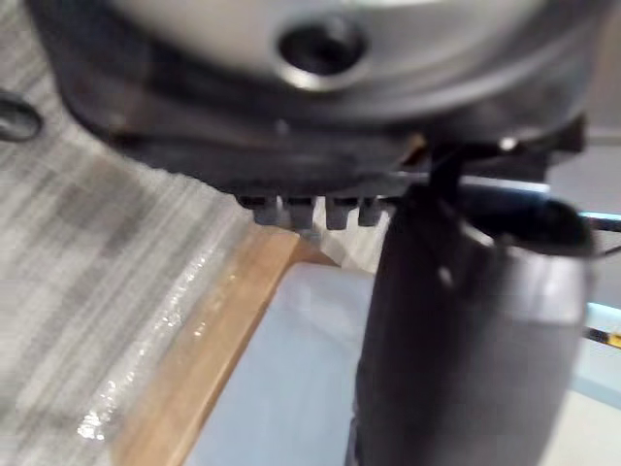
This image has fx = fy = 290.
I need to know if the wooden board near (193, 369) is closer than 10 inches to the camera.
No
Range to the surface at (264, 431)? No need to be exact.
~16 inches
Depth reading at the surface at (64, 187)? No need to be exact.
~19 inches
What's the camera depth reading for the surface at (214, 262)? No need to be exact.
~26 inches
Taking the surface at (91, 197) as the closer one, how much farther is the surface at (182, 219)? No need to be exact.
~5 inches
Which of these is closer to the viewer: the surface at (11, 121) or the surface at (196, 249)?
The surface at (11, 121)
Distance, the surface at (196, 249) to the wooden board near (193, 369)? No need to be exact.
~10 inches
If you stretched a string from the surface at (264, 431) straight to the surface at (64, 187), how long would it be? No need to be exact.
~20 inches
